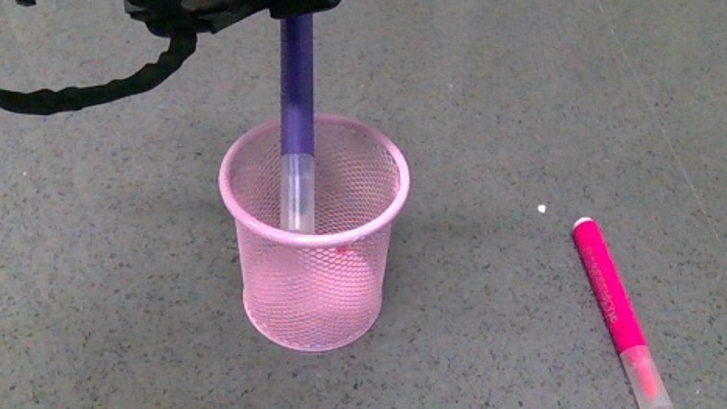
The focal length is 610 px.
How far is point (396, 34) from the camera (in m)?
0.557
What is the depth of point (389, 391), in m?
0.327
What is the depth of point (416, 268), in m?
0.380
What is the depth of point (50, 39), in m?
0.551
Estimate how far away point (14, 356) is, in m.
0.338
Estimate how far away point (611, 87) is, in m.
0.507
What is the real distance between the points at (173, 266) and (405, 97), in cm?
24.0
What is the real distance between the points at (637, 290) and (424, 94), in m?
0.225
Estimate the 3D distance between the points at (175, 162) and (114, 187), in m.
0.046
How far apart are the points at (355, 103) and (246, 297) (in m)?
0.211
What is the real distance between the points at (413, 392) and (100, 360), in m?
0.173
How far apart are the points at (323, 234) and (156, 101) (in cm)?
27.6
